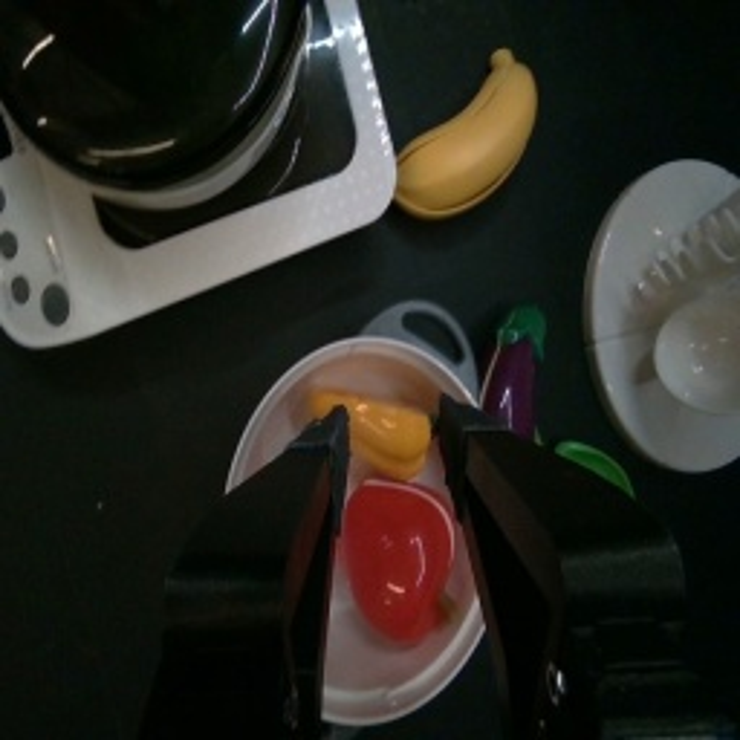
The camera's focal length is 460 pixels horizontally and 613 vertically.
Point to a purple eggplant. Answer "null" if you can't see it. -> (515, 374)
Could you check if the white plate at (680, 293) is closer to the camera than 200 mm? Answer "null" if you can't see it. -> nope
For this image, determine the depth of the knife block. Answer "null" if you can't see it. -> null
